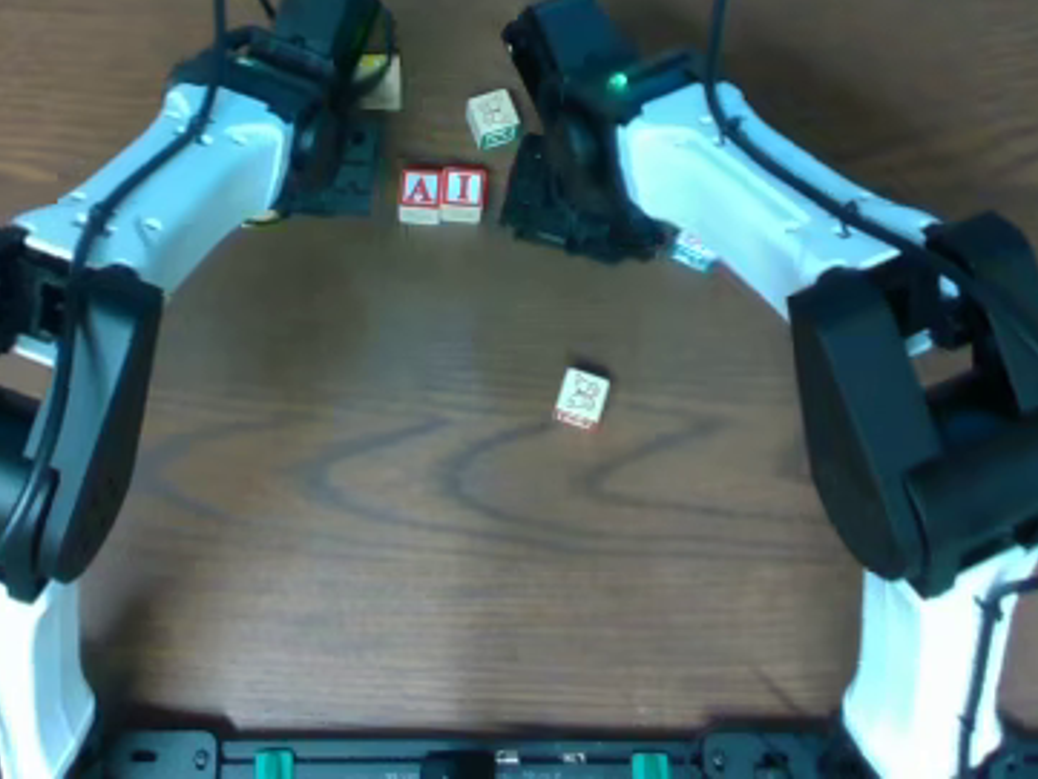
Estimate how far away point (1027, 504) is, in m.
0.512
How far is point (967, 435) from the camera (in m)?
0.512
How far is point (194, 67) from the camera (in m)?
0.675
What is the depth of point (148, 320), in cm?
49.8
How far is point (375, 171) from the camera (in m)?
0.857
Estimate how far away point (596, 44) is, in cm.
74.5
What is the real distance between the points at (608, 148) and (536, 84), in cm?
10.9
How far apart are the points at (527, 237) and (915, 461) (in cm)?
39.5
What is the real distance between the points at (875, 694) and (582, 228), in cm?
32.0
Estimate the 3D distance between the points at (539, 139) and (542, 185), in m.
0.031
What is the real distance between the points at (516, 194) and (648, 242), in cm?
9.1
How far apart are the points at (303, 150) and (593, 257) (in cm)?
25.7
